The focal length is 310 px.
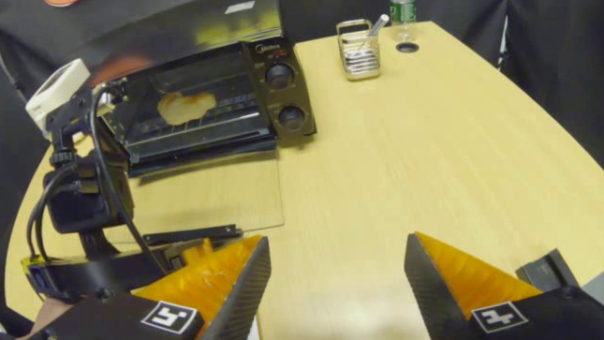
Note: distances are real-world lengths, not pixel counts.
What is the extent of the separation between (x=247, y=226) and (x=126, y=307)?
0.316 meters

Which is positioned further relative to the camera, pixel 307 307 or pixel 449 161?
pixel 449 161

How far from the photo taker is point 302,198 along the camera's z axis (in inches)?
15.97

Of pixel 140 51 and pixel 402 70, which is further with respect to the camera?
pixel 402 70

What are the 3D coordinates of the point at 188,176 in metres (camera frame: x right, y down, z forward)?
(-0.189, 0.018, 0.476)

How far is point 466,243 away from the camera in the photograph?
298mm

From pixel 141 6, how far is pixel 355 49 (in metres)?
0.659

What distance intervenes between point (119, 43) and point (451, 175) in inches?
38.29

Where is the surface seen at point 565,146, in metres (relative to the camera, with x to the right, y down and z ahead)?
(0.402, -0.021, 0.328)

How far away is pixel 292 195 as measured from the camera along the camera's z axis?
41.3cm

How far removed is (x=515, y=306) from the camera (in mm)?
68

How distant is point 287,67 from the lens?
37.4 cm

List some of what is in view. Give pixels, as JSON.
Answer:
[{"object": "water bottle", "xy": [400, 1]}, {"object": "wire holder", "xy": [359, 51]}, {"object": "oven", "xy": [202, 104]}]

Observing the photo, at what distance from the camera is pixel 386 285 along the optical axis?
29.6cm

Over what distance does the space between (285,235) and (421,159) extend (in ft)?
0.726

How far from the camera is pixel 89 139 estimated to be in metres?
0.627

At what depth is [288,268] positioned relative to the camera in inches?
13.35

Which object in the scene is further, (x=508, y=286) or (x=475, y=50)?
(x=475, y=50)
